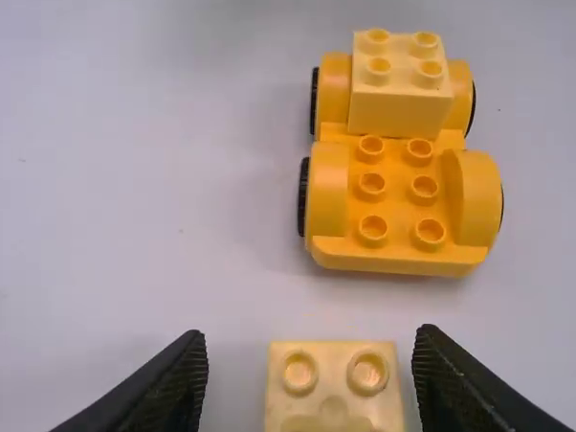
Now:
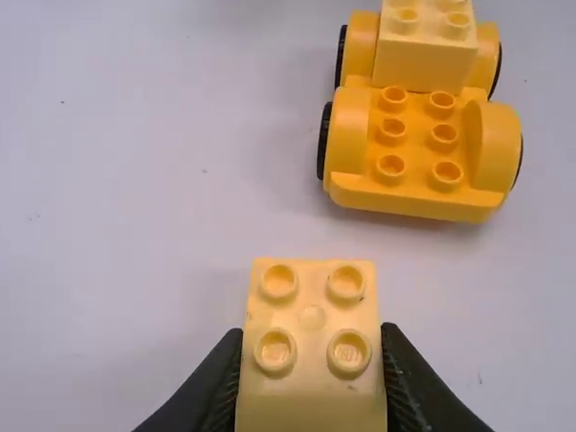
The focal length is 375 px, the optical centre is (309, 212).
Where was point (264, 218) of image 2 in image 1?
[245, 280]
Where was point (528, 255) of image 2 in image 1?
[514, 301]
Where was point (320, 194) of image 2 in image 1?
[300, 251]
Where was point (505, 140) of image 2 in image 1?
[486, 195]
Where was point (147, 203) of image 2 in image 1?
[120, 271]
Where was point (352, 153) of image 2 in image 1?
[333, 216]
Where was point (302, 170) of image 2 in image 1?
[281, 223]
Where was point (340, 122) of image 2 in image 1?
[319, 184]
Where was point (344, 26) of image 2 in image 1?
[316, 69]
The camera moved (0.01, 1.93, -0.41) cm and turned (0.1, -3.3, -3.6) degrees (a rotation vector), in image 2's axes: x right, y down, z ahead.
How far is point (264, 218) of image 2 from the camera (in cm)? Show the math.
Match in image 1: (245, 280)
Lens distortion: small
Corrected for the turn = (245, 280) rotated by (-0.1, 3.3, 3.6) degrees = (263, 277)
Parallax in y = 277 - 218 = 59 px
Pixels from centre = 277 - 212 = 65 px
Depth = (focal length * move down - pixels from centre * move ahead) / parallax = (375 * 1.93 - 65 * (-0.41)) / 59 = (723.75 - (-26.65)) / 59 = 750.4 / 59 = 12.7 cm
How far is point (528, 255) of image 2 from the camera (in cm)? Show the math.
Match in image 1: (514, 301)
Lens distortion: small
Corrected for the turn = (514, 301) rotated by (-0.1, 3.3, 3.6) degrees = (537, 319)
Parallax in y = 319 - 255 = 64 px
Pixels from centre = 319 - 212 = 107 px
Depth = (focal length * move down - pixels from centre * move ahead) / parallax = (375 * 1.93 - 107 * (-0.41)) / 64 = (723.75 - (-43.87)) / 64 = 767.62 / 64 = 12.0 cm
